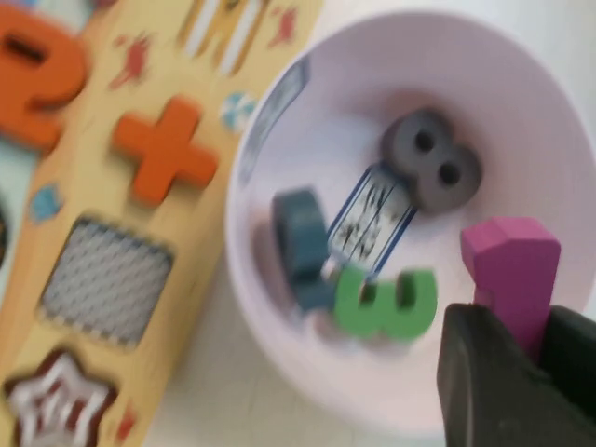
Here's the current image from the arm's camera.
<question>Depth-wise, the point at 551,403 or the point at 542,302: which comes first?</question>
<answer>point at 551,403</answer>
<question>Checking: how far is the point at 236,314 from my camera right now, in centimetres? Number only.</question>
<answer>22.3</answer>
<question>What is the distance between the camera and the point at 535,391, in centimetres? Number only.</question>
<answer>7.9</answer>
